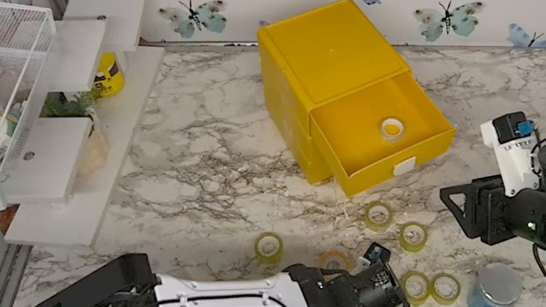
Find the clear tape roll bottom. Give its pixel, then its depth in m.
(392, 128), 0.900 m
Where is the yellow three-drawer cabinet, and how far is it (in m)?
(346, 103), 0.855 m
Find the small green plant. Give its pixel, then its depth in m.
(62, 104), 0.986 m
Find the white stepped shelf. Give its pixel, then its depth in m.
(71, 165), 0.855 m
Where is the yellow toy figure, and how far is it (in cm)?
(110, 79), 109.4 cm
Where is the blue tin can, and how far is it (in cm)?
(495, 291), 81.2 cm
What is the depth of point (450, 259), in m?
0.93
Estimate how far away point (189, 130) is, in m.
1.09
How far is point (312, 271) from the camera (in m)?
0.64
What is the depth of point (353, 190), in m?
0.85
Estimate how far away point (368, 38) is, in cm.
94.7
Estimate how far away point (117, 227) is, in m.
0.97
